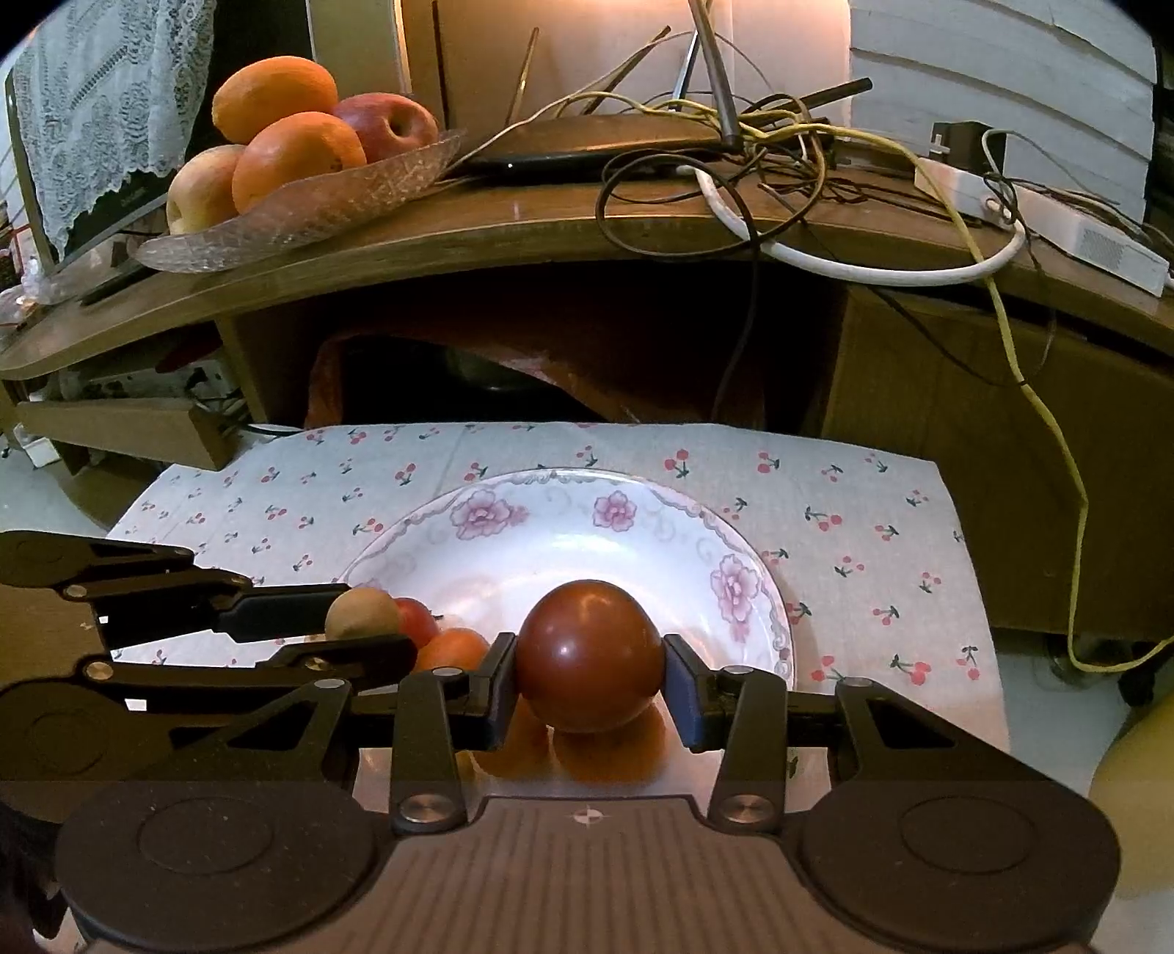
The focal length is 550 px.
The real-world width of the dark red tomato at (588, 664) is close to 4 centimetres.
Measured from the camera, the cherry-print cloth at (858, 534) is 24 centimetres away.
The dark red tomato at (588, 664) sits 12 centimetres from the camera.
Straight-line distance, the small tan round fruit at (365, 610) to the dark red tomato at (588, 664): 9 centimetres.
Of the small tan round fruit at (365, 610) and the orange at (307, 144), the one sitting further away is the orange.
